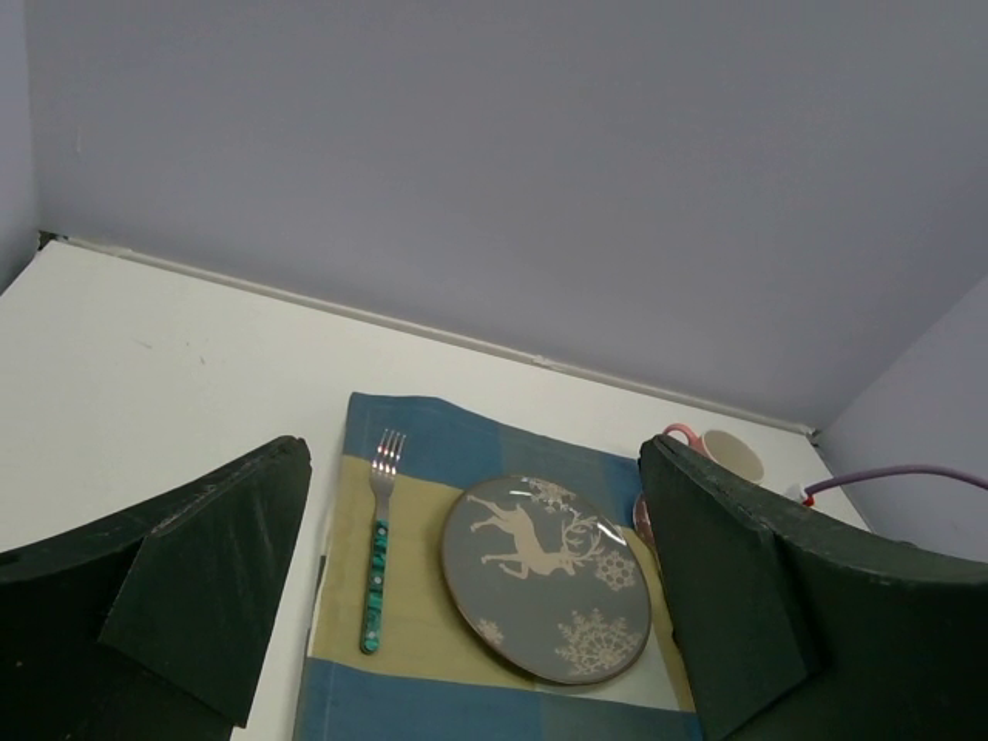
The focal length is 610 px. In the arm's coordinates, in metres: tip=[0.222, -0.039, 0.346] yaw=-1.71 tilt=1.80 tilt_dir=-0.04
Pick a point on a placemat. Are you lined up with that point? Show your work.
Placemat: pixel (434, 683)
Going straight down, the gripper lands: below the image
Error right in the image ≈ 0.093 m
Error up in the image ≈ 0.112 m
Image right, in the arm's axes = (cos(yaw), sin(yaw)) = (cos(-1.71), sin(-1.71)) = (-0.139, -0.990)
Image up, in the arm's axes = (-sin(yaw), cos(yaw)) = (0.990, -0.139)
Move = error right · image right + error up · image up = 0.093 · (-0.139, -0.990) + 0.112 · (0.990, -0.139) = (0.098, -0.108) m
Target = tip + move = (0.222, -0.039) + (0.098, -0.108) = (0.320, -0.147) m
Length of the move = √(0.098² + (-0.108)²) = 0.146 m
Lined up (within 0.02 m)? 0.146 ≥ 0.02, so no
